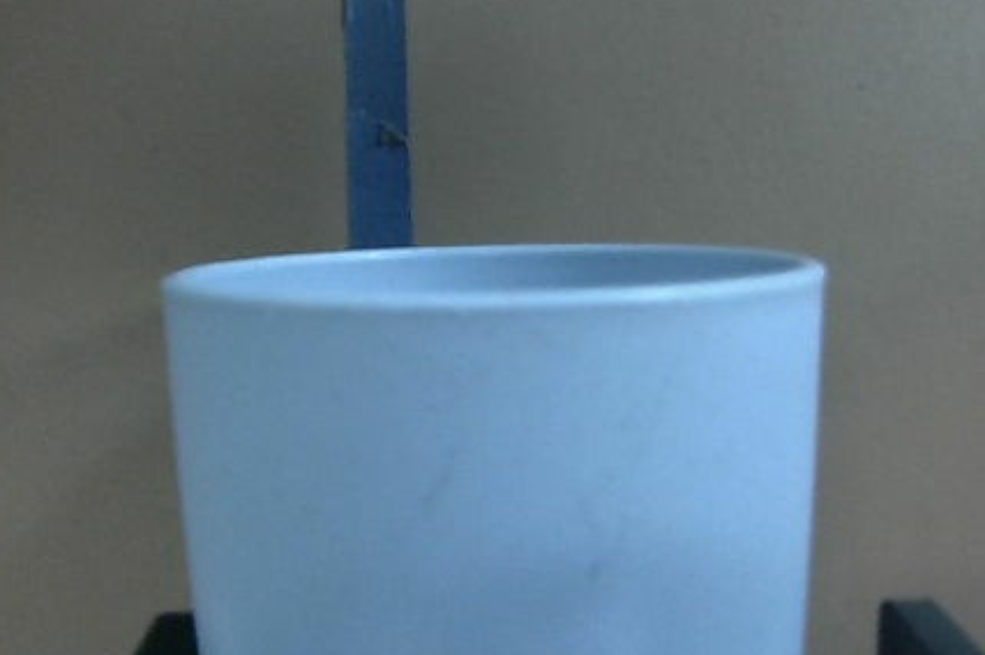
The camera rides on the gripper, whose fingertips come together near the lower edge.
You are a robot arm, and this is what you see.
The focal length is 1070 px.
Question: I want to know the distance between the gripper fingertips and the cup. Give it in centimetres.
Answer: 7.3

